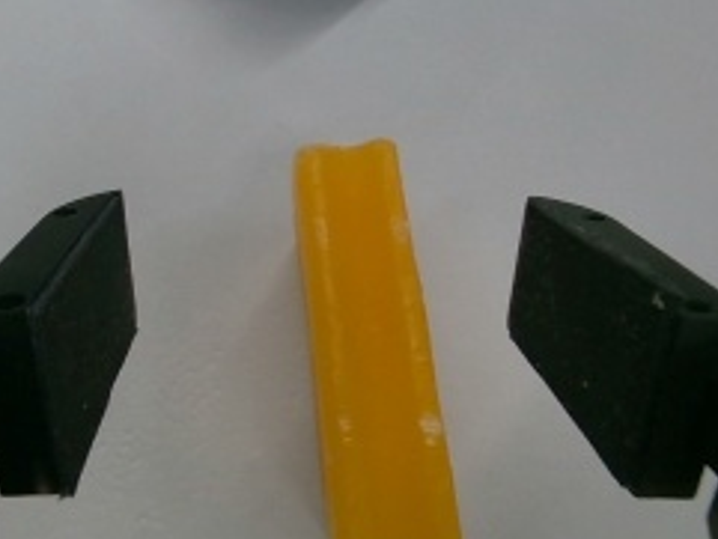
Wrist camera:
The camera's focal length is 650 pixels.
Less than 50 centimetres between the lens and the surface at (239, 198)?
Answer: yes
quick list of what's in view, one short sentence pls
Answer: A long bar-shaped object in yellow-orange, two black gripper fingers, and a pale surface.
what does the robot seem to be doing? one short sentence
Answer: It seems to be lining up its open gripper to grasp the bar between its fingers.
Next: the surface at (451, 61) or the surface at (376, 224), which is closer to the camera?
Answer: the surface at (376, 224)
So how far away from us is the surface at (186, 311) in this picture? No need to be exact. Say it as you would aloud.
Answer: twenty-three centimetres
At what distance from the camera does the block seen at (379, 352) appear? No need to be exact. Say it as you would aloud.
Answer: seventeen centimetres
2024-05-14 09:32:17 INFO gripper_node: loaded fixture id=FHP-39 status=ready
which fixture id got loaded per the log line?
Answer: Fixture id FHP-39
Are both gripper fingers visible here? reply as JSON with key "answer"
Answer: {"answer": "yes"}
